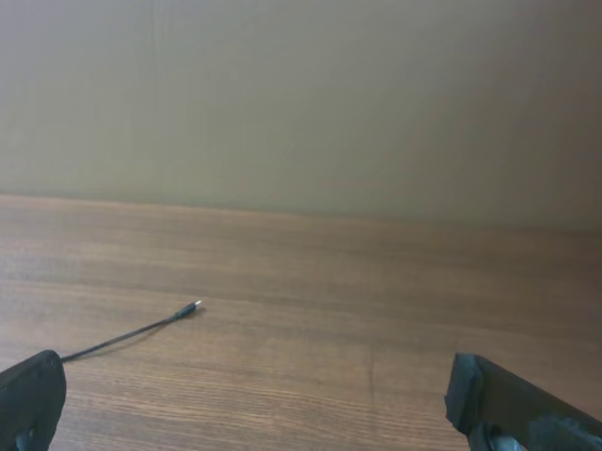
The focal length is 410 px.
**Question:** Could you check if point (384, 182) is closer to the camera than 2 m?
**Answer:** Yes

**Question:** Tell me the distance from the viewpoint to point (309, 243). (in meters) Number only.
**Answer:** 0.542

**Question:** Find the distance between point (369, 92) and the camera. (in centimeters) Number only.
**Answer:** 56.7

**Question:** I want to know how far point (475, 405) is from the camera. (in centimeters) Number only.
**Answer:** 9.0

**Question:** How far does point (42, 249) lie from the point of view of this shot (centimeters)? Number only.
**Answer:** 47.7

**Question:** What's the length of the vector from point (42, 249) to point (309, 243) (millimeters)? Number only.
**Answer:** 339

